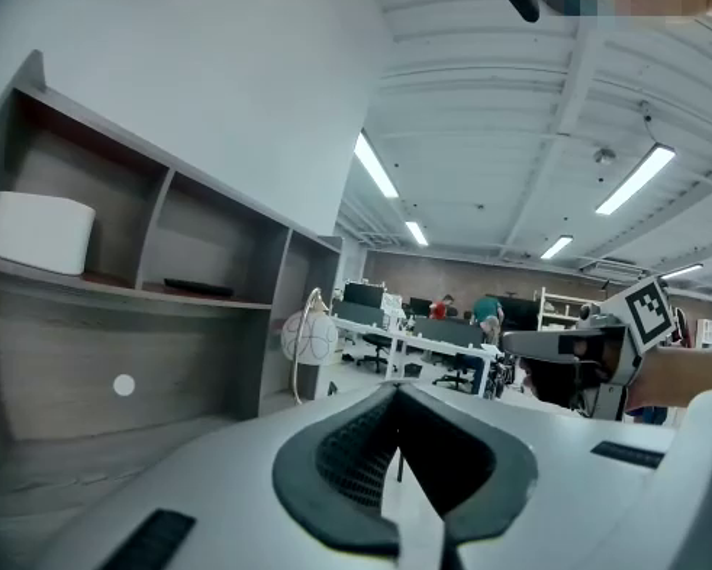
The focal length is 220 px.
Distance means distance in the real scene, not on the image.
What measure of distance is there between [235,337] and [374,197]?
11.566 ft

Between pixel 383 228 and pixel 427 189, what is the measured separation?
1.536 metres

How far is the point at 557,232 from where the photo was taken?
2815 millimetres

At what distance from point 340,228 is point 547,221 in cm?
381.9

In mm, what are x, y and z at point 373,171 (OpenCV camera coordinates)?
(167, -1243, 2235)

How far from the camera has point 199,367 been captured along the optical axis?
0.528m

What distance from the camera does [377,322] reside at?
9.119ft

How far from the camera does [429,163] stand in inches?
93.34

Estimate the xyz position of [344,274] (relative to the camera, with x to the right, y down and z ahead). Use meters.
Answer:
(-0.246, -0.213, 4.591)

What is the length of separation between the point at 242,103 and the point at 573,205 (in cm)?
364.4

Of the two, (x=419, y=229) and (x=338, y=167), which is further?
(x=419, y=229)

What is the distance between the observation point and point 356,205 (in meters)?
3.835

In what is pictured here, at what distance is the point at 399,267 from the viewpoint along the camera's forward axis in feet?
15.973

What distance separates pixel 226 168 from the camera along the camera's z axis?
0.511m

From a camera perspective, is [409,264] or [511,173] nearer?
[511,173]

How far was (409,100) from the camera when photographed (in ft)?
5.139

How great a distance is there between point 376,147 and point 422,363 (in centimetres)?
348.2

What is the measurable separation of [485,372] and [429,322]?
0.841 m

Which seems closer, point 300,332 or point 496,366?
point 300,332

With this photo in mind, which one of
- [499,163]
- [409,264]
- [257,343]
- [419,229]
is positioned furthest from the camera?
[409,264]

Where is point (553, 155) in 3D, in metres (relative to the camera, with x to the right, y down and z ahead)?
(1.782, -1.218, 1.350)

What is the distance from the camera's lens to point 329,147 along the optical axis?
2.742ft

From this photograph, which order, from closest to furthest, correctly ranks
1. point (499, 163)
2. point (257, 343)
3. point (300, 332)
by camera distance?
point (300, 332) → point (257, 343) → point (499, 163)
